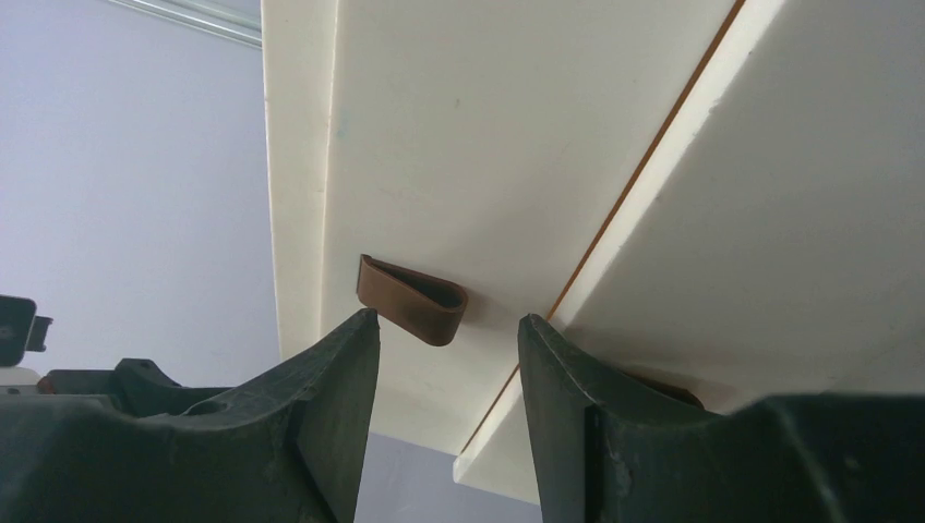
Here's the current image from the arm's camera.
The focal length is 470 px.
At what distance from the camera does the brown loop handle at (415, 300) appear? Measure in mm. 146 mm or so.
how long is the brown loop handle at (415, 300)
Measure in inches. close to 1.4 in
